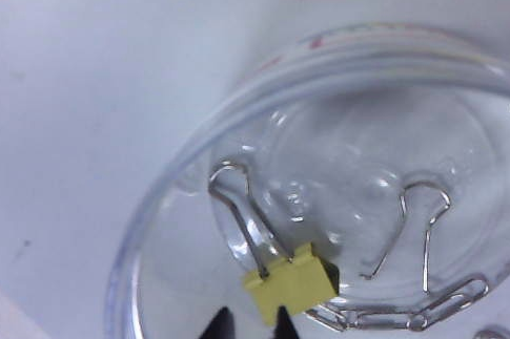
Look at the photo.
How much more must the gripper move forward for its fingers to be level with the tiny yellow binder clip at (299, 280)? -> 3.2 cm
The tiny yellow binder clip at (299, 280) sideways from the fingers: how far? -> 0.8 cm right
